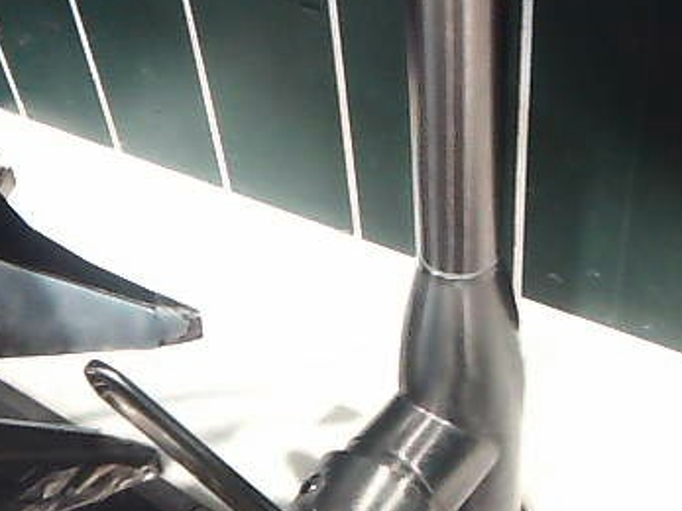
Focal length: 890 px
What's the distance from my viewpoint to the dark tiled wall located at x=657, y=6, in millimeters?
Close to 263 mm.
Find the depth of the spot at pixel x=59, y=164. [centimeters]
About 48.7 cm from the camera.
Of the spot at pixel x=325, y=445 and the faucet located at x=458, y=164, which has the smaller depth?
The faucet located at x=458, y=164 is closest.
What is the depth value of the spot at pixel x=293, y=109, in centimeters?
Depth: 37.3 cm.
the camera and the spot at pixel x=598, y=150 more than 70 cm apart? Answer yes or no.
no
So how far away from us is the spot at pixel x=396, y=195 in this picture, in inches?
I'd estimate 14.4 in.
